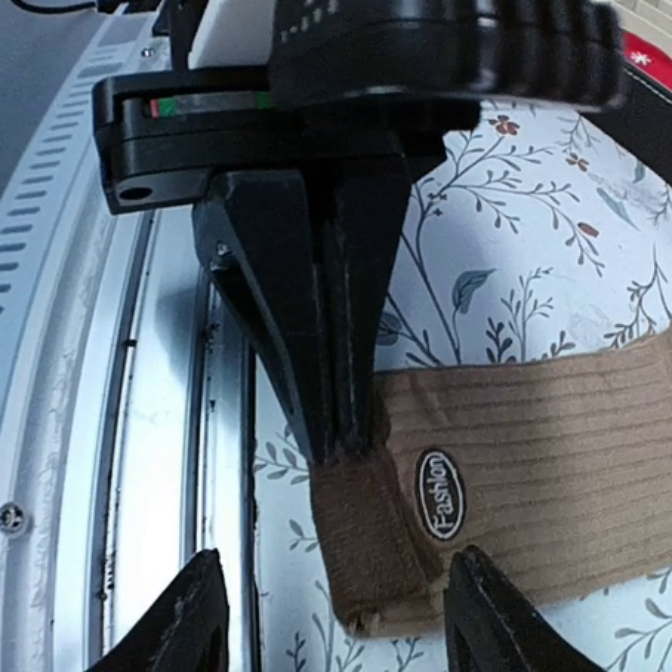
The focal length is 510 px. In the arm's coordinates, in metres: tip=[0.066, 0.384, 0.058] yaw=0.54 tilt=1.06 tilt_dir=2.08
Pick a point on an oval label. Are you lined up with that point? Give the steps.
Oval label: at (441, 505)
Where the gripper would land if lowered vertically: (334, 581)
Gap right in the picture ≈ 0.032 m
Gap up in the picture ≈ 0.023 m
Picture right, in the arm's axes = (cos(yaw), sin(yaw)) = (cos(0.54), sin(0.54)) = (0.858, 0.514)
Picture up, in the arm's axes = (-sin(yaw), cos(yaw)) = (-0.514, 0.858)
Move = gap right × picture right + gap up × picture up = 0.032 × (0.858, 0.514) + 0.023 × (-0.514, 0.858) = (0.016, 0.036) m
Goal = tip + move = (0.066, 0.384) + (0.016, 0.036) = (0.082, 0.420) m
Length of the move = √(0.016² + 0.036²) = 0.039 m
Lined up (within 0.02 m)? 0.039 ≥ 0.02, so no
